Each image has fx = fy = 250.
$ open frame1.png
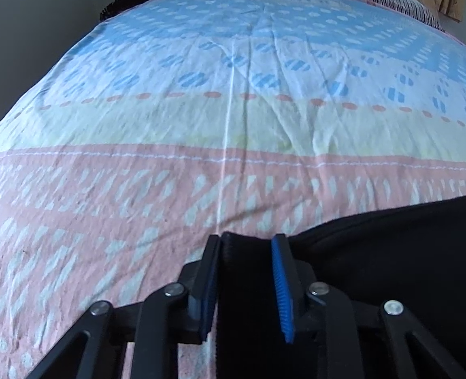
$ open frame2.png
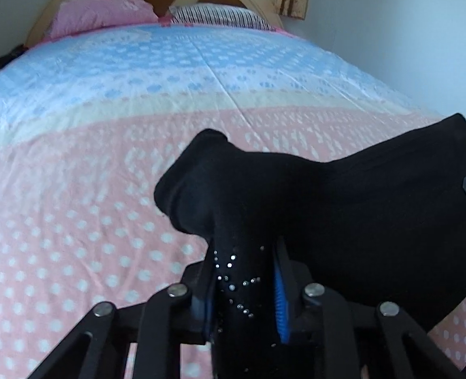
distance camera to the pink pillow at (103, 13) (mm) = 867
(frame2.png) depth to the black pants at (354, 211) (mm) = 146
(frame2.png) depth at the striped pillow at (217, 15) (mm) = 1170
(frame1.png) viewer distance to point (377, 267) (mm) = 98
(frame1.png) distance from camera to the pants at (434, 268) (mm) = 93
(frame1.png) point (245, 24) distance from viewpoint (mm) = 341
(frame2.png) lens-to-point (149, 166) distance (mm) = 245
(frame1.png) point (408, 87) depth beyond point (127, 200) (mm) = 93
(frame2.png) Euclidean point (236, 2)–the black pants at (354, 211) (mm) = 1780
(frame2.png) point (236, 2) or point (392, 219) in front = point (392, 219)
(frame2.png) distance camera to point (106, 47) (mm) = 630
